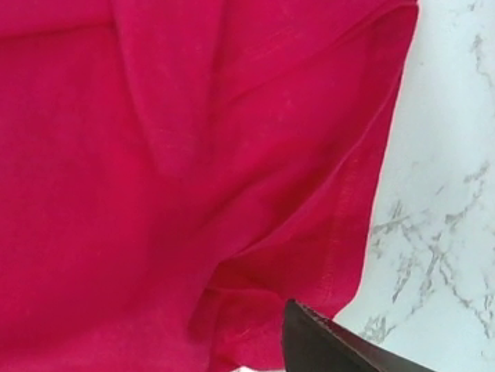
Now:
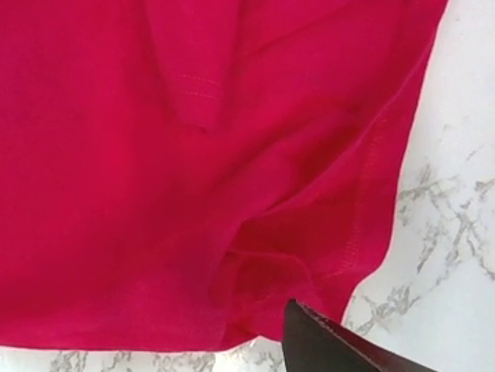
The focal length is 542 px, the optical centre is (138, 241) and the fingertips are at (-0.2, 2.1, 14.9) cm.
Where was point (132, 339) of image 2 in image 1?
[124, 371]
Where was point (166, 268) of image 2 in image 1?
[151, 307]
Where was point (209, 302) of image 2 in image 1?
[193, 336]
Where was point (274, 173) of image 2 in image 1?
[250, 214]
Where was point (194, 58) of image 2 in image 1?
[169, 114]
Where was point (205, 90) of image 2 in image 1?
[181, 141]
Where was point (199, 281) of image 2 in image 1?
[180, 318]
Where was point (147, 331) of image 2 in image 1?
[138, 363]
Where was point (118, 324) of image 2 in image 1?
[110, 357]
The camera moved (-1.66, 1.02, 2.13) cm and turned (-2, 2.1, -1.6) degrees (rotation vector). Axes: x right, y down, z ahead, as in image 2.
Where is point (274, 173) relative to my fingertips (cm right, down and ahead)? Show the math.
Match in image 1: (250, 214)
Lens distortion: small
Without the rotation = (250, 214) rotated by (2, -2.1, 1.6) degrees = (231, 198)
Shift in x = 231 - 274 = -43 px
Pixels from centre = 231 - 138 = 93 px
Depth = (focal length · move right - pixels from centre · move ahead) / shift = (542 · (-1.66) - 93 · 2.13) / (-43) = (-899.72 - 198.09) / (-43) = -1097.81 / (-43) = 25.5 cm
Right of the camera = (x - centre x) · depth / focal length = (274 - 138) · 25.5 / 542 = 6.4 cm
Down from the camera = (y - centre y) · depth / focal length = (173 - 241) · 25.5 / 542 = -3.2 cm
Offset = (right, down, depth) - fingertips = (6.4, -3.2, 25.5) - (-0.2, 2.1, 14.9) = (6.6, -5.3, 10.6) cm
Is that point where the fingertips would close? no
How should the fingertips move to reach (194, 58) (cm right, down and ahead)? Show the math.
Match in image 1: (169, 114)
Lens distortion: small
Without the rotation = (169, 114) rotated by (2, -2.1, 1.6) degrees = (153, 95)
Shift in x = 153 - 194 = -41 px
Pixels from centre = 153 - 138 = 15 px
Depth = (focal length · move right - pixels from centre · move ahead) / shift = (542 · (-1.66) - 15 · 2.13) / (-41) = (-899.72 - 31.95) / (-41) = -931.67 / (-41) = 22.7 cm
Right of the camera = (x - centre x) · depth / focal length = (194 - 138) · 22.7 / 542 = 2.3 cm
Down from the camera = (y - centre y) · depth / focal length = (58 - 241) · 22.7 / 542 = -7.7 cm
Offset = (right, down, depth) - fingertips = (2.3, -7.7, 22.7) - (-0.2, 2.1, 14.9) = (2.5, -9.8, 7.8) cm
Is that point where the fingertips would close? no
